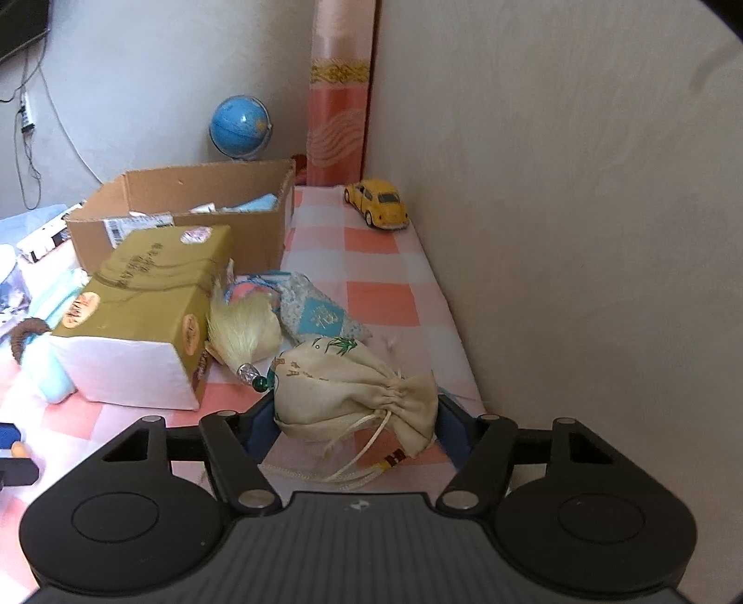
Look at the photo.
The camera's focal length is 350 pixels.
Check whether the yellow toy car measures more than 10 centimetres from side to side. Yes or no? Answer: No
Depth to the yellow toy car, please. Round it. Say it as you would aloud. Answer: Thirty-eight centimetres
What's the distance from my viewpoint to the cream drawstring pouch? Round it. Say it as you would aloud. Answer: Twelve centimetres
